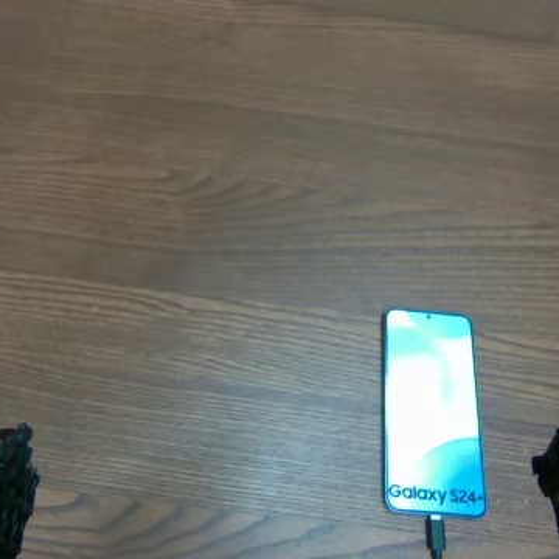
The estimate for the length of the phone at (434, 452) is 0.155 m.
